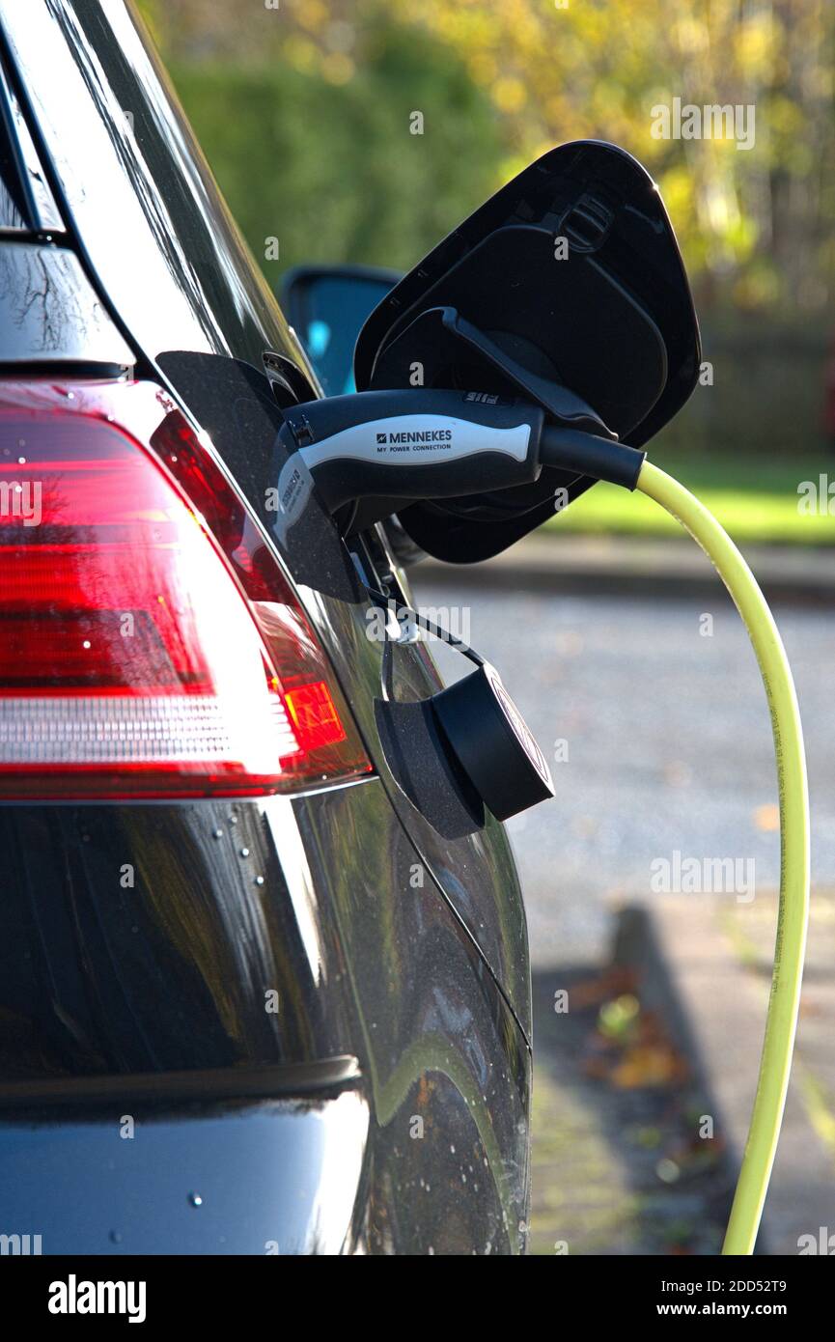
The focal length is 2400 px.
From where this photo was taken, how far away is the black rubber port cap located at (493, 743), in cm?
112.1 cm
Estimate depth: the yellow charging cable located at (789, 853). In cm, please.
118.6 cm
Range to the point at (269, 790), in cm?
101.3 cm
